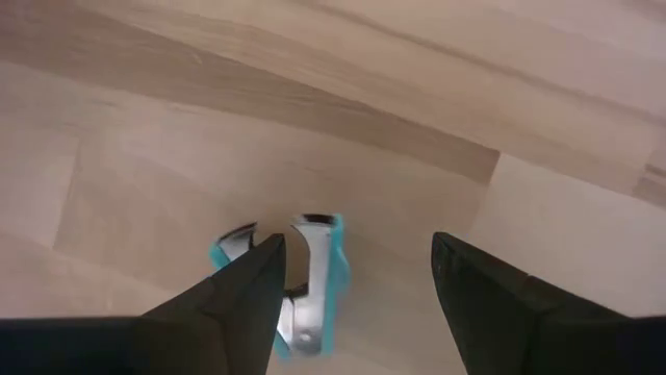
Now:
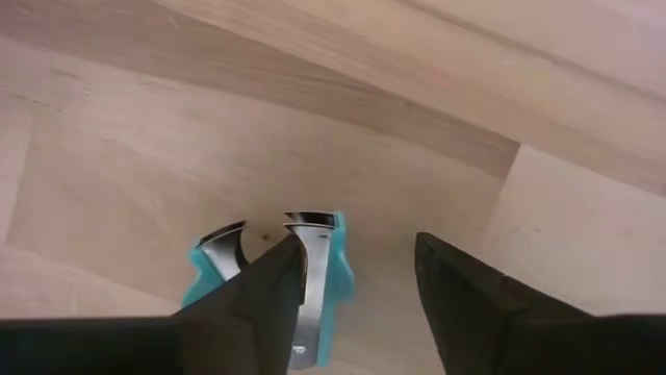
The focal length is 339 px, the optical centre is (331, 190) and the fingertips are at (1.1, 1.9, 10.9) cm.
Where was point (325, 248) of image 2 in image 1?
[328, 244]
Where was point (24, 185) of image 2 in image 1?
[70, 200]
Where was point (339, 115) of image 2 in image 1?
[338, 131]
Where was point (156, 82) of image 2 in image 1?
[181, 108]
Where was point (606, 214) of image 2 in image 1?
[582, 213]
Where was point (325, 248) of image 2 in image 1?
[327, 244]
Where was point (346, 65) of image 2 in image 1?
[342, 88]
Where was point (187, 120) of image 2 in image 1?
[207, 140]
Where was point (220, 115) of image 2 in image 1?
[236, 135]
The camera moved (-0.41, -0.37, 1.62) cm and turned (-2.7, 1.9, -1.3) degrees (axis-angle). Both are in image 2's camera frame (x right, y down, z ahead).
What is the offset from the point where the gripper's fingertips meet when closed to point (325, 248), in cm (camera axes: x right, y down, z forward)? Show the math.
Same point in image 1: (328, 244)
Lens distortion: small
Without the rotation = (328, 244) rotated by (2.7, -1.9, 1.3) degrees = (316, 228)
Parallax in y = 228 - 248 = -20 px
Pixels from centre = 228 - 190 = 38 px
Depth = (focal length × move down - pixels from centre × move ahead) / parallax = (339 × (-0.37) - 38 × 1.62) / (-20) = (-125.43 - 61.56) / (-20) = -186.99 / (-20) = 9.3 cm
Right of the camera = (x - centre x) × depth / focal length = (325 - 331) × 9.3 / 339 = -0.2 cm
Down from the camera = (y - centre y) × depth / focal length = (248 - 190) × 9.3 / 339 = 1.6 cm
Offset = (right, down, depth) - fingertips = (-0.2, 1.6, 9.3) - (1.1, 1.9, 10.9) = (-1.3, -0.3, -1.6) cm
Would closing now pinch that exact spot? yes
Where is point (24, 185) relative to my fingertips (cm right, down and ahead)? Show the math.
Same point in image 1: (70, 200)
Lens distortion: small
Without the rotation = (70, 200) rotated by (2.7, -1.9, 1.3) degrees = (52, 178)
Parallax in x = 52 - 24 = 28 px
Pixels from centre = 52 - 331 = -279 px
Depth = (focal length × move right - pixels from centre × move ahead) / parallax = (339 × (-0.41) - (-279) × 1.62) / 28 = (-138.99 - (-451.98)) / 28 = 312.99 / 28 = 11.2 cm
Right of the camera ≈ -10.3 cm
Down from the camera ≈ -0.1 cm
Offset = (right, down, depth) - fingertips = (-10.3, -0.1, 11.2) - (1.1, 1.9, 10.9) = (-11.4, -2.0, 0.3) cm
Would closing now pinch that exact spot? no
